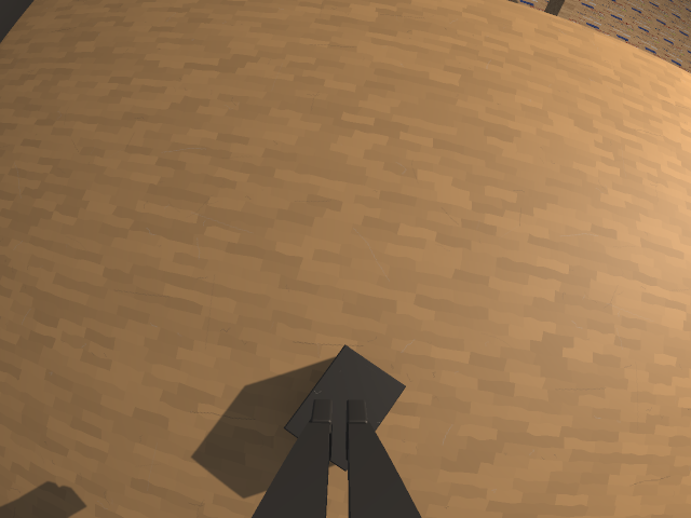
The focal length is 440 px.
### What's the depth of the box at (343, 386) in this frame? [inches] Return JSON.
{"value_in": 9.9}

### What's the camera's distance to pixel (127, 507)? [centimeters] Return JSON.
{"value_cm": 26.0}

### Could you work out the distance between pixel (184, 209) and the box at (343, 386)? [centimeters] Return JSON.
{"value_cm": 19.5}

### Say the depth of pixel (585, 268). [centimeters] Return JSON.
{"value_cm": 33.4}

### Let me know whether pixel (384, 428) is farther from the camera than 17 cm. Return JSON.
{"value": true}

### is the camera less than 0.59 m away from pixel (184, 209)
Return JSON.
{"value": true}

